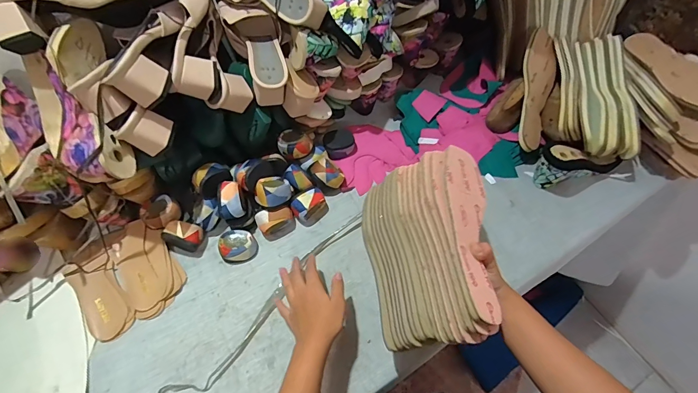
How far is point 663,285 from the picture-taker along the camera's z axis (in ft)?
3.238

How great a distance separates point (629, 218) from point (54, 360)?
1.272 meters

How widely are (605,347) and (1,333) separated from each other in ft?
5.343

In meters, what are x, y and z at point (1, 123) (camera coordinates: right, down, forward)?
(-0.502, -0.106, 0.516)

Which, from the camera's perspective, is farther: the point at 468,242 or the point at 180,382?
the point at 180,382

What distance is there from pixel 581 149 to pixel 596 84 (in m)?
0.129

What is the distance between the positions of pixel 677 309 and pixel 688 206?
1.181 feet

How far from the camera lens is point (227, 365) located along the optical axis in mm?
532

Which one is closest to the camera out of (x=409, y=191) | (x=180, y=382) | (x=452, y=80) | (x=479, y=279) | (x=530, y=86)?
(x=479, y=279)

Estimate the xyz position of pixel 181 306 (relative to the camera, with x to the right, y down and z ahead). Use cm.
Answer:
(-27.0, 17.8, 57.5)

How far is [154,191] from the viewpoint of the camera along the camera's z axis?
1.987 ft

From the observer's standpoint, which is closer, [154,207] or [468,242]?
[468,242]

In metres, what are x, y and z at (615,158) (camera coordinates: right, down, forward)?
(0.505, -0.071, 0.675)

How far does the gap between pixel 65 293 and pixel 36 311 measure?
1.76 inches

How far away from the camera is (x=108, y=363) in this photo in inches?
20.92

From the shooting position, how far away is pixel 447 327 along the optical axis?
1.293 feet

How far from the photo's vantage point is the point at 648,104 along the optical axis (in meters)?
0.600

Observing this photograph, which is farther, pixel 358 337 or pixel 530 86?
pixel 530 86

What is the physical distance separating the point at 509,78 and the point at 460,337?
0.625 metres

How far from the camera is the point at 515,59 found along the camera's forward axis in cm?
77.3

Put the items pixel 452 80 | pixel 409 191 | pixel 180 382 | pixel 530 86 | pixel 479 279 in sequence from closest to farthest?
pixel 479 279, pixel 409 191, pixel 180 382, pixel 530 86, pixel 452 80

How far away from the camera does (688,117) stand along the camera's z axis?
0.631m

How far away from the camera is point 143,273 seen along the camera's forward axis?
1.961 ft
